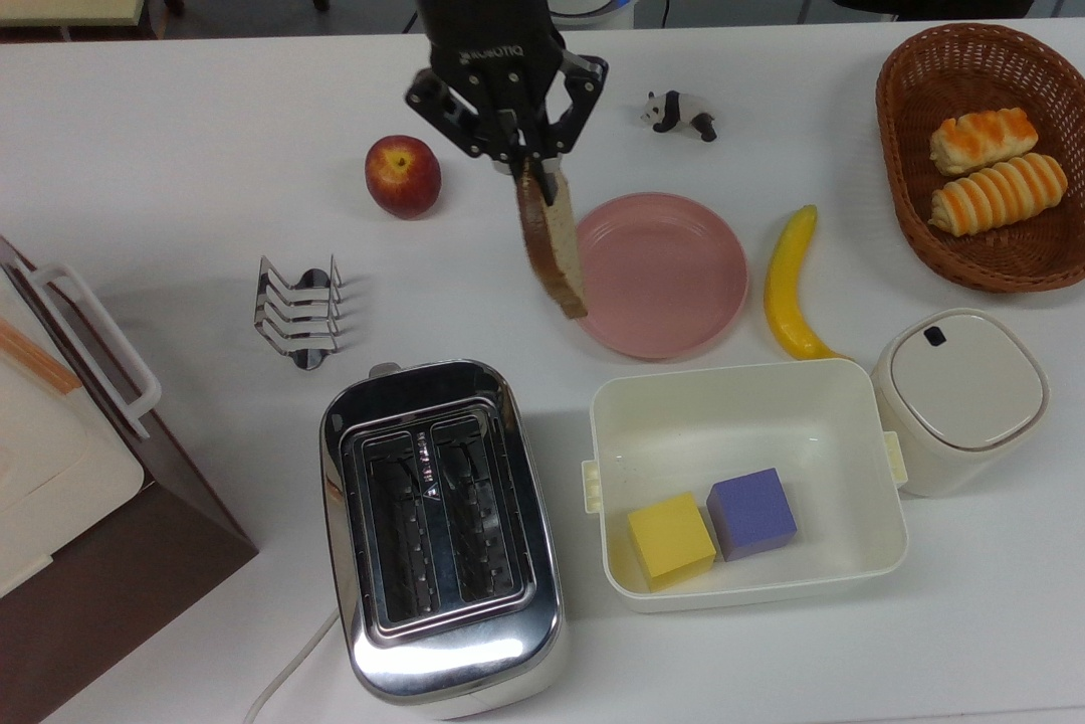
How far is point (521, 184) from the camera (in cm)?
60.8
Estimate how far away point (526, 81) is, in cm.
54.3
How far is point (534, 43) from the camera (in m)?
0.528
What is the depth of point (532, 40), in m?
0.526
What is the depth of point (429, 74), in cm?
55.9
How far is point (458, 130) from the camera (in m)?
0.578
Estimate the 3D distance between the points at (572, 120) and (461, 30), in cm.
9.0
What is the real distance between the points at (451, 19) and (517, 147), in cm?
12.0
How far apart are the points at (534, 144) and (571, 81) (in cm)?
4.9
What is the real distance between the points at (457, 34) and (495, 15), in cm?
2.5
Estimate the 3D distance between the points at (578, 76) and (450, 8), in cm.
8.9
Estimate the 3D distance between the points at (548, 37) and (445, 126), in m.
0.095
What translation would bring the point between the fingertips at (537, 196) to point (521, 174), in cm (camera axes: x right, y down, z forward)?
-0.9, -1.2, -1.6
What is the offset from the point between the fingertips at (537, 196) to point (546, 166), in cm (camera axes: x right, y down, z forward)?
0.9, -1.5, -2.8
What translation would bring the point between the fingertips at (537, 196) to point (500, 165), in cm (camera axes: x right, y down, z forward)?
-2.2, -1.6, -2.4
